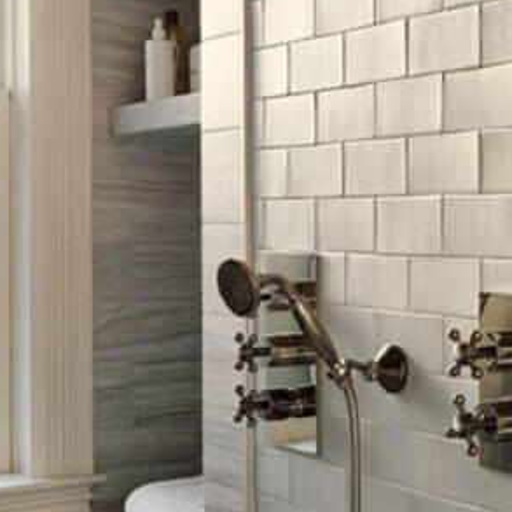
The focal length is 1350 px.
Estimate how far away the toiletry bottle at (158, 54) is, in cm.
265.2
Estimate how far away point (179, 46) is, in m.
2.691
